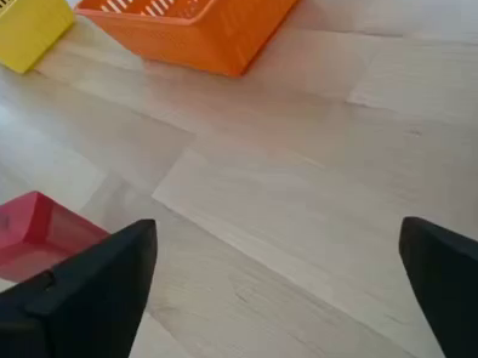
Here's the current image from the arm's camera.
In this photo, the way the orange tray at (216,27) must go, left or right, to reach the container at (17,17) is left.
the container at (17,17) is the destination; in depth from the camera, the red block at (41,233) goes farther
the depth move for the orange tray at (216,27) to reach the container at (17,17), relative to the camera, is farther
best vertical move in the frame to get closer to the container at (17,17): up
